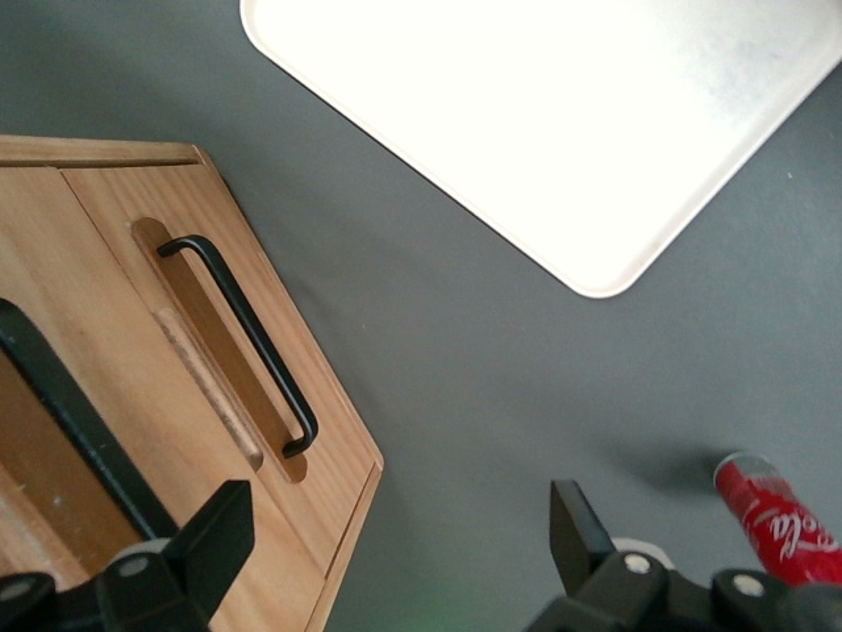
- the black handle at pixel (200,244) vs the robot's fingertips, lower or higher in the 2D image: higher
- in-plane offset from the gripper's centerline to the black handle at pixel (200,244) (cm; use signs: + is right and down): [-13.8, -7.7]
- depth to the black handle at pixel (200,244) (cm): 32.7
